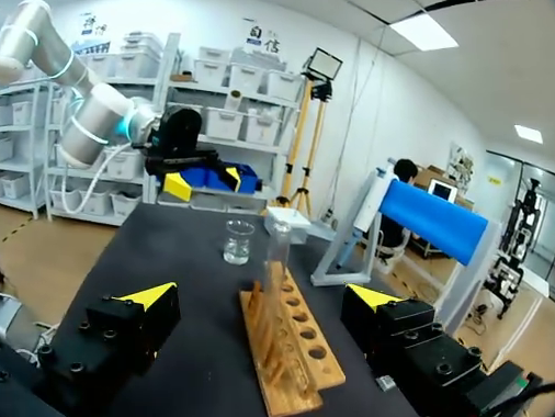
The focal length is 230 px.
Prompt: Taking 3.9 feet as the threshold, is the surface at [340, 162] beyond it from the camera?
[1] Yes [2] No
Response: [1]

Prompt: Taking 4 feet as the threshold, is the surface at [377, 222] beyond it from the camera?
[1] No [2] Yes
Response: [1]

Prompt: Taking 17 feet as the threshold, is the surface at [250, 170] beyond it from the camera?
[1] Yes [2] No
Response: [2]

Prompt: Taking 2 feet as the threshold, is the surface at [229, 338] beyond it from the camera?
[1] No [2] Yes
Response: [1]

Prompt: Taking 0.066 feet as the threshold, is the surface at [110, 347] beyond it from the camera?
[1] Yes [2] No
Response: [1]

Prompt: Taking 7 feet as the threshold, is the surface at [265, 124] beyond it from the camera?
[1] No [2] Yes
Response: [1]

Prompt: depth from camera for the surface at [392, 266]
[1] 14.3 feet [2] 6.8 feet [3] 1.5 feet [4] 3.2 feet
Response: [2]

